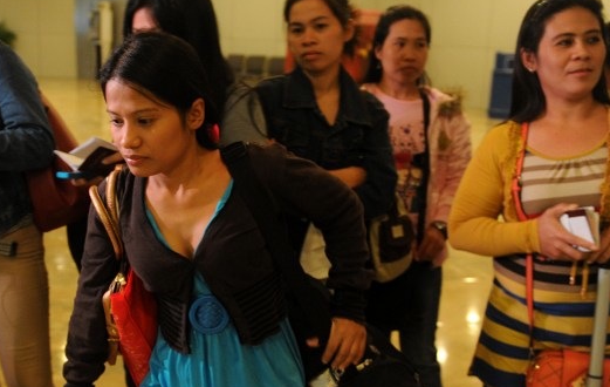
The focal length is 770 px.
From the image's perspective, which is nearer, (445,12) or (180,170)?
(180,170)

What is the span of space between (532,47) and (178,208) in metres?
1.05

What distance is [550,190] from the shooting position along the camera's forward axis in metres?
1.97

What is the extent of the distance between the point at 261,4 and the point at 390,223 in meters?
17.2

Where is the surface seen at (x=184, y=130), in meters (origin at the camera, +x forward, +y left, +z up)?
(1.51, 0.24, 0.12)

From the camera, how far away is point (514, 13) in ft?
54.0

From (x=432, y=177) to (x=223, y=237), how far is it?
1365 mm

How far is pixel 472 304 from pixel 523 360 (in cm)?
272

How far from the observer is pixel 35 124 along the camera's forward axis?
2.12 m

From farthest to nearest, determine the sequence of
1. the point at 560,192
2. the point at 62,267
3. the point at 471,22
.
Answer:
the point at 471,22, the point at 62,267, the point at 560,192

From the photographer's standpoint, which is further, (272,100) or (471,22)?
(471,22)

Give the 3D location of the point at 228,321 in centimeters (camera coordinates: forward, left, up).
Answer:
(157, 16, -26)

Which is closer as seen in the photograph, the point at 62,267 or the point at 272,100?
the point at 272,100

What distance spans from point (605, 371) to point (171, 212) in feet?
3.89

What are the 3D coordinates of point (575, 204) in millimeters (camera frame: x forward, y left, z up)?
(1929, -663, -28)

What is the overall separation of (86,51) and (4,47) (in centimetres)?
2104

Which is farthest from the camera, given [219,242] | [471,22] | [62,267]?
[471,22]

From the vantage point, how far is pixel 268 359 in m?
1.61

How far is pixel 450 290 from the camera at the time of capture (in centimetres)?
500

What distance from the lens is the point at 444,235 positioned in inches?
105

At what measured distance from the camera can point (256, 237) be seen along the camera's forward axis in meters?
1.54

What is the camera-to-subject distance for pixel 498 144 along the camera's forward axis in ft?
6.72

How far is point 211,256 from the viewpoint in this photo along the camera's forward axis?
1.51m
